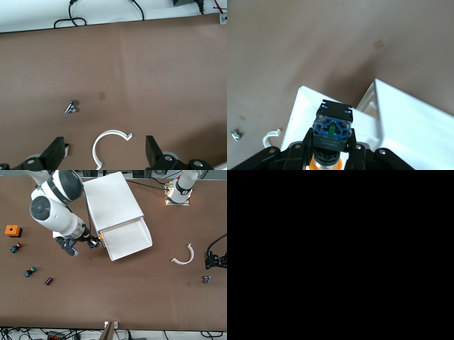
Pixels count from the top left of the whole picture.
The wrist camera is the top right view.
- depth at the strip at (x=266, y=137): 0.675 meters.
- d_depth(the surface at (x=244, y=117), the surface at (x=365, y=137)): 0.422 meters.
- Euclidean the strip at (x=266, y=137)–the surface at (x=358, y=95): 0.514 meters.
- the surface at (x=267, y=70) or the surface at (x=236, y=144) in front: The surface at (x=267, y=70).
